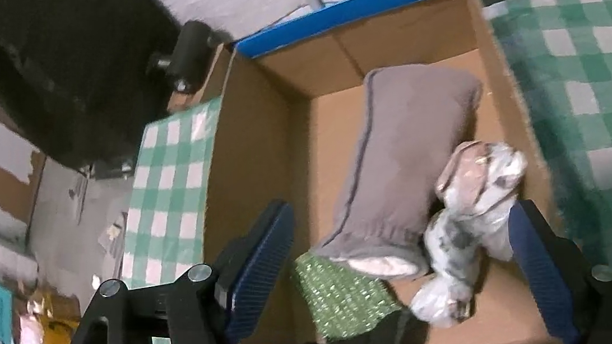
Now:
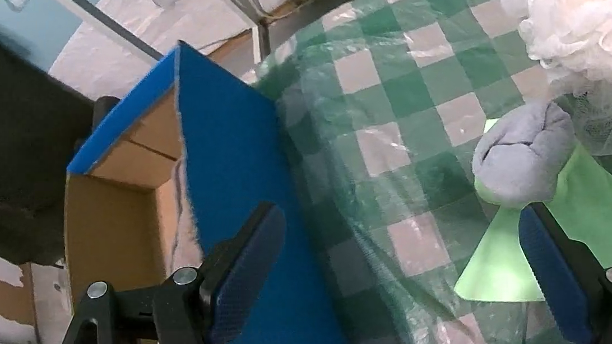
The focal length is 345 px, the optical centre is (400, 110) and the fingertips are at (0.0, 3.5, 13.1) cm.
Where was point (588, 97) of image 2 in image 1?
out of view
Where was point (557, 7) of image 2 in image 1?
out of view
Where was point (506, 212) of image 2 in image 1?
out of view
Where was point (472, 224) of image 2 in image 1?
out of view
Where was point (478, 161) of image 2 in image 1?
out of view
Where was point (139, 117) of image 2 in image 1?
[370, 16]
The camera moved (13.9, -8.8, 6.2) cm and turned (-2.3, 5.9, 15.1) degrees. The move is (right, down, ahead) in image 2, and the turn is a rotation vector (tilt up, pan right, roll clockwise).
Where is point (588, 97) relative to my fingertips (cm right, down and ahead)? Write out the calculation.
Same point in image 1: out of view, so can't triangulate
Depth ≈ 19.9 cm
Right of the camera ≈ 12.1 cm
Down from the camera ≈ -0.8 cm
From the fingertips = (right, down, depth) - fingertips = (12.1, -0.8, 19.9) - (0.0, 3.5, 13.1) = (12.1, -4.3, 6.8) cm
Is that point where the fingertips would close? no
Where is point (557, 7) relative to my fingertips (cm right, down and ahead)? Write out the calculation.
Same point in image 1: out of view, so can't triangulate
Depth ≈ 16.8 cm
Right of the camera ≈ 8.6 cm
Down from the camera ≈ -5.6 cm
From the fingertips = (right, down, depth) - fingertips = (8.6, -5.6, 16.8) - (0.0, 3.5, 13.1) = (8.6, -9.1, 3.7) cm
Is that point where the fingertips would close? no
